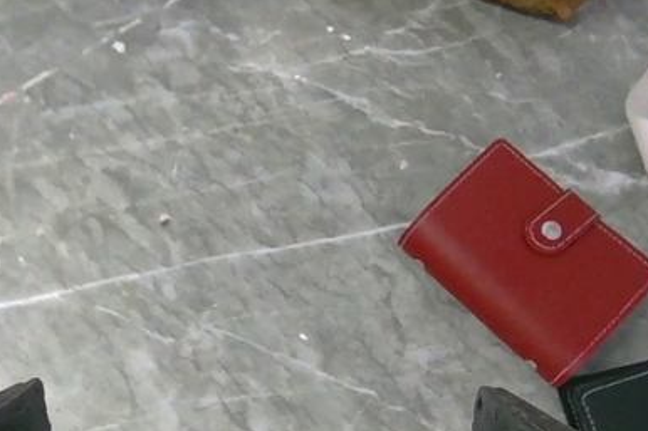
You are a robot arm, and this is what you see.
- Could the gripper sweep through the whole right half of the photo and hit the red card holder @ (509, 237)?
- Yes.
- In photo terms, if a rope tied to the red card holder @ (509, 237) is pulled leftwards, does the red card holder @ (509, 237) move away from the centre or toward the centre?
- Toward the centre.
